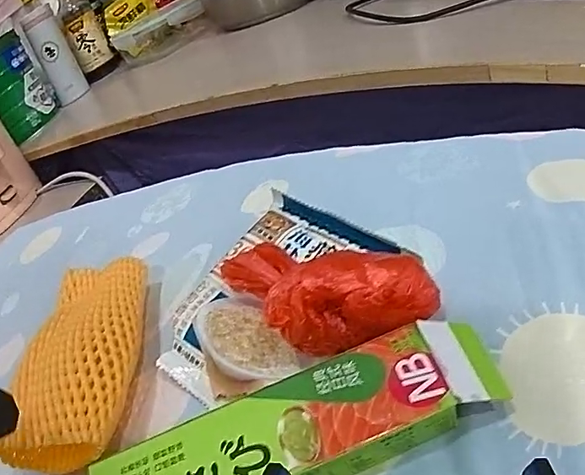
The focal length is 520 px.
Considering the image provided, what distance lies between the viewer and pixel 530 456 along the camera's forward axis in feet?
0.520

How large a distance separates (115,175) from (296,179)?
47.6 centimetres

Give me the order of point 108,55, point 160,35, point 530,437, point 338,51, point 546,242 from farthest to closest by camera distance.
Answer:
1. point 108,55
2. point 160,35
3. point 338,51
4. point 546,242
5. point 530,437

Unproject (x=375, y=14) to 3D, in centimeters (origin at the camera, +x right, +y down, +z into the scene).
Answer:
(7.7, -24.7, 53.3)

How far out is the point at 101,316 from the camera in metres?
0.263

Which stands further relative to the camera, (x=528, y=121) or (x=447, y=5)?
(x=447, y=5)

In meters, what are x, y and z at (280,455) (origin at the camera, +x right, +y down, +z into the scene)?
(-0.006, 0.073, 0.168)

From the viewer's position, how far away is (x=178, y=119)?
586mm

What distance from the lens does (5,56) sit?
2.439 ft

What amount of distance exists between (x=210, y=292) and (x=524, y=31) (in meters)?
0.348

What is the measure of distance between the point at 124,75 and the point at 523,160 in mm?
734

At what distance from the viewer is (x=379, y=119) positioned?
44.5 centimetres

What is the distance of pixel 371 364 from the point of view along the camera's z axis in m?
0.181

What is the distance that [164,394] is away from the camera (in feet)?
0.820

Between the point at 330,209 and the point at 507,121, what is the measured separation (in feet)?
0.581

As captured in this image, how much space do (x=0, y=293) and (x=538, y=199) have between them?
44.7 cm

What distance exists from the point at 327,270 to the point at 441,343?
2.12 inches

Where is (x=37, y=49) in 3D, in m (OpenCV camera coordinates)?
(-0.457, -0.345, 0.802)

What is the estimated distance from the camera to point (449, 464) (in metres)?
0.169

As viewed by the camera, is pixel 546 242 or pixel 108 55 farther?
pixel 108 55

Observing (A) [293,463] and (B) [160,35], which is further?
(B) [160,35]

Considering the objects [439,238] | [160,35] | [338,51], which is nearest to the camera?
[439,238]

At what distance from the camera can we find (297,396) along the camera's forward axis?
18.3cm
